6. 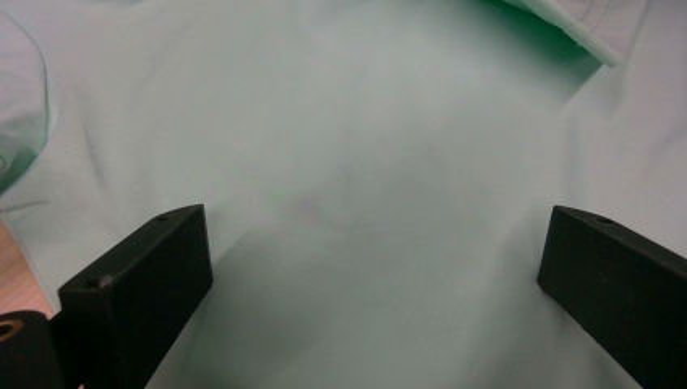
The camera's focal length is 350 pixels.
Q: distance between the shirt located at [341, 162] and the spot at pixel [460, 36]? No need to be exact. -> 77 millimeters.
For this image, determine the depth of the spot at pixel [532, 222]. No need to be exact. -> 105 millimeters.
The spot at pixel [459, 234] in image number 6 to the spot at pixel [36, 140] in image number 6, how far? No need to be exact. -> 143 millimeters.
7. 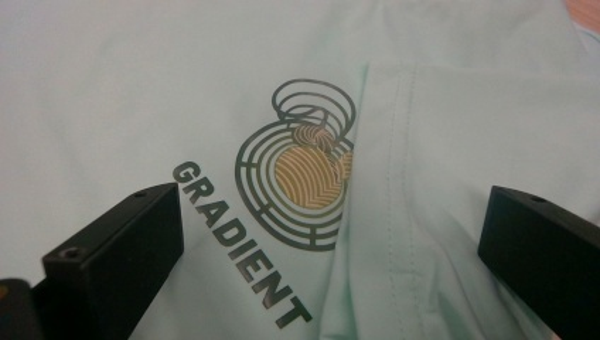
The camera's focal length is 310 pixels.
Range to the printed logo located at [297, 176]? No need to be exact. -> 108 millimeters.
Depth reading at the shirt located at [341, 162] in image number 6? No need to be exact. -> 114 millimeters.
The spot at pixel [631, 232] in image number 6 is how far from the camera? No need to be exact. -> 69 millimeters.
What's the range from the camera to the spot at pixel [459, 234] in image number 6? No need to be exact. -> 103 millimeters.
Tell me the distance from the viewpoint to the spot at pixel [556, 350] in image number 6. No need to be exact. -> 89 millimeters.
